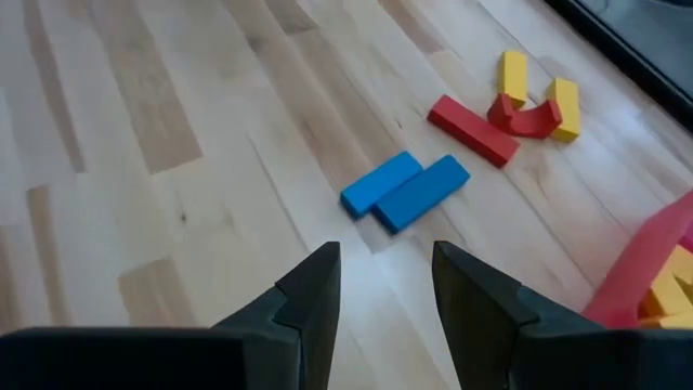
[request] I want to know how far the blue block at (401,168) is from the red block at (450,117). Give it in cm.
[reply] 8
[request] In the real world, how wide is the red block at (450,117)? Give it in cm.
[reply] 3
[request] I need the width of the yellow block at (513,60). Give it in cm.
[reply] 3
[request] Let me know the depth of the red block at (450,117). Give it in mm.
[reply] 345
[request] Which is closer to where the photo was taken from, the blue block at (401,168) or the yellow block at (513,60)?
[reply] blue block
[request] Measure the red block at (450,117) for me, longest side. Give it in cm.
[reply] 9
